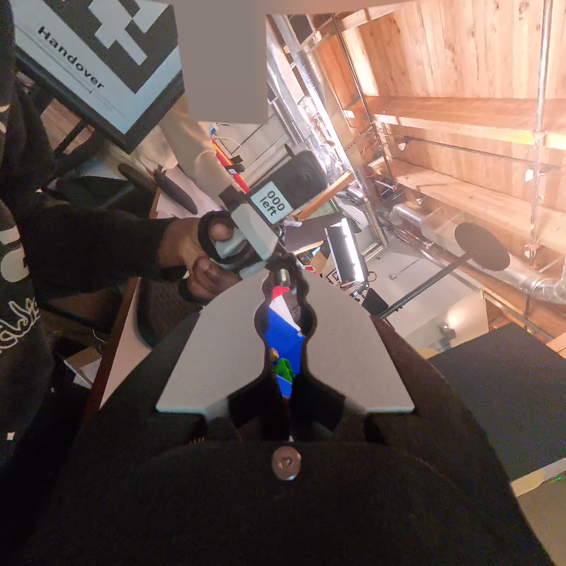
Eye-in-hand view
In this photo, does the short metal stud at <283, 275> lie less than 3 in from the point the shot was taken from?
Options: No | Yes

No

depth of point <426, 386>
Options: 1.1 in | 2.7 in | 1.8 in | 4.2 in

2.7 in

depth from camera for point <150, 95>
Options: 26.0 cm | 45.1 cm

45.1 cm

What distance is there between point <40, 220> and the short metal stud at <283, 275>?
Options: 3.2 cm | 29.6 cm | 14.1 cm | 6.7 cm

29.6 cm

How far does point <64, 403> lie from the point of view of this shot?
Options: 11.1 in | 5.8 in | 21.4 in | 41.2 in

11.1 in

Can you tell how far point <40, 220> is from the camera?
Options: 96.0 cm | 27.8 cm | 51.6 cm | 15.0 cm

27.8 cm

